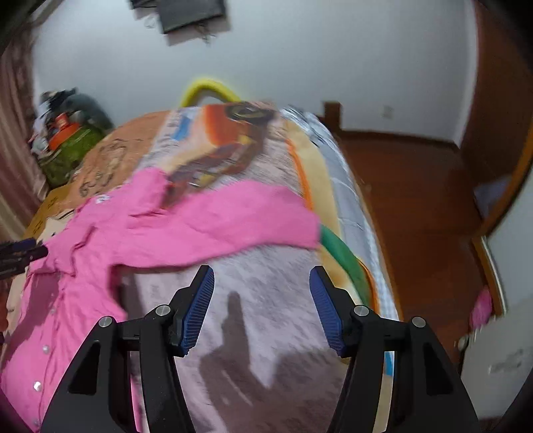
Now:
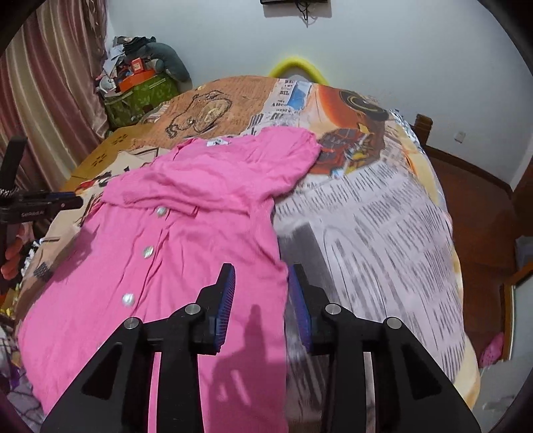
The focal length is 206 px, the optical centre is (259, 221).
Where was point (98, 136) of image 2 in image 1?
[40, 199]
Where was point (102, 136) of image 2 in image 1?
[43, 198]
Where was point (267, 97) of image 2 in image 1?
[157, 134]
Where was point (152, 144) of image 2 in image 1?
[70, 207]
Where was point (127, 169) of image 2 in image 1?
[53, 234]
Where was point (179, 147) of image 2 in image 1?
[78, 210]
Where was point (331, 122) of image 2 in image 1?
[211, 143]
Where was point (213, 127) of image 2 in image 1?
[112, 179]
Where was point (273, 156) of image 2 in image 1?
[129, 206]
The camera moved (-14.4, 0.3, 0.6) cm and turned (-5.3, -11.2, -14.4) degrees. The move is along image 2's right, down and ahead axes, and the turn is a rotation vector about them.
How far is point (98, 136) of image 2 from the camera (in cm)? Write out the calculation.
In image 1: (40, 199)
Lens distortion: too large to triangulate
Depth ≈ 123.7 cm
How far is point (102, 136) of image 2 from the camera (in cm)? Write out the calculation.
In image 1: (43, 198)
Lens distortion: too large to triangulate
Depth ≈ 126.9 cm
